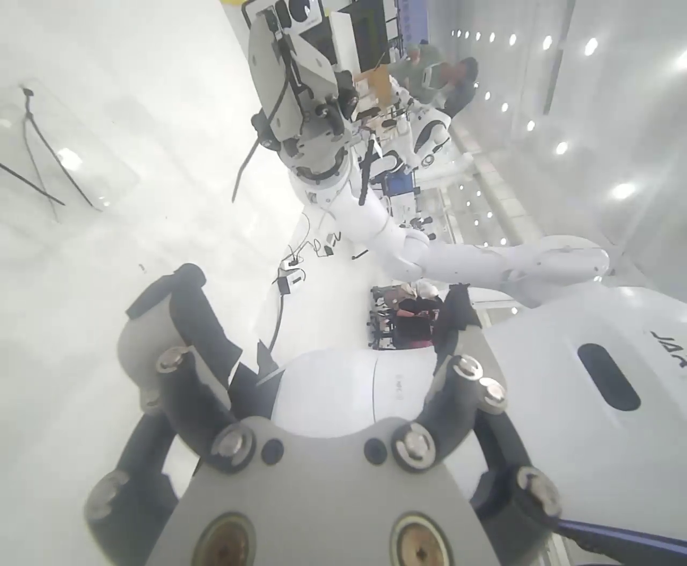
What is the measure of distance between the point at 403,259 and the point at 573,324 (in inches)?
10.30

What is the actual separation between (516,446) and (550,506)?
0.046ft

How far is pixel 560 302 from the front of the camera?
33.6 cm

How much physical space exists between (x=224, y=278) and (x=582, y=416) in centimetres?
48.2

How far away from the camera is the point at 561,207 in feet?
14.52

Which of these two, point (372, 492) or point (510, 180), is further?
point (510, 180)

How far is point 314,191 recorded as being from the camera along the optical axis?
0.32 metres

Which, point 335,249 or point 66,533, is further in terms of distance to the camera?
point 335,249

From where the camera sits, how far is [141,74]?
0.31 m

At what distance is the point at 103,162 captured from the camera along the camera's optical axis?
26.2 cm

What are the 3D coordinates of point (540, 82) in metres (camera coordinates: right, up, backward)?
(3.838, 3.629, -4.374)

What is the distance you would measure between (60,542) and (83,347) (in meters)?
0.16

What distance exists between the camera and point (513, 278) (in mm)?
434

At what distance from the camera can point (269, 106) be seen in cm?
16.5

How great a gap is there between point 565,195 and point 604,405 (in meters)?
6.01

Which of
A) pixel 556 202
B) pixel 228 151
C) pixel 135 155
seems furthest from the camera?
pixel 556 202

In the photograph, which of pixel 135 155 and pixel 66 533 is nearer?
pixel 66 533

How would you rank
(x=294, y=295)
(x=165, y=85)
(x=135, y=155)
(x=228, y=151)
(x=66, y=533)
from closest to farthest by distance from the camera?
(x=66, y=533)
(x=135, y=155)
(x=165, y=85)
(x=228, y=151)
(x=294, y=295)

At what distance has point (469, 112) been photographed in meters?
5.53

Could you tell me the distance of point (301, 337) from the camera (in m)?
1.96

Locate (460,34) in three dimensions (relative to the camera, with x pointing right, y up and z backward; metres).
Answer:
(2.570, 4.880, -4.732)

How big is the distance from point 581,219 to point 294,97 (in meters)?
6.00

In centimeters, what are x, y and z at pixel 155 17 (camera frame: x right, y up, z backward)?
(-24.8, 37.5, -33.9)
